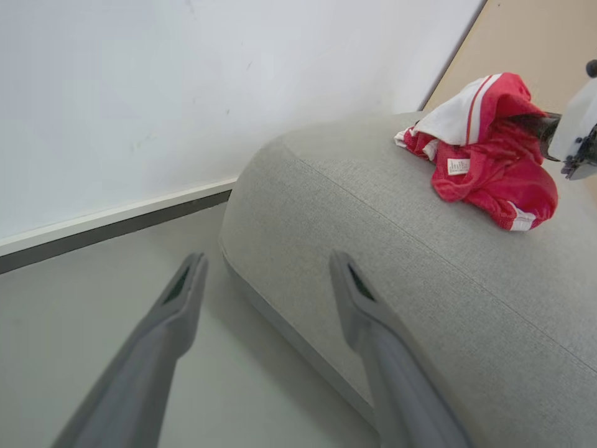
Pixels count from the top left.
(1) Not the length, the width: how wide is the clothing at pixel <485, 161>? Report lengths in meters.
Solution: 0.132 m
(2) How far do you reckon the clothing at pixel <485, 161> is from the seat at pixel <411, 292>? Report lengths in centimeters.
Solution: 19.2 cm
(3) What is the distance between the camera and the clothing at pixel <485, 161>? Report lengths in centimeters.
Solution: 36.3 cm
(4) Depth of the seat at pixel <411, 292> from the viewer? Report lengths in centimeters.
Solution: 32.9 cm
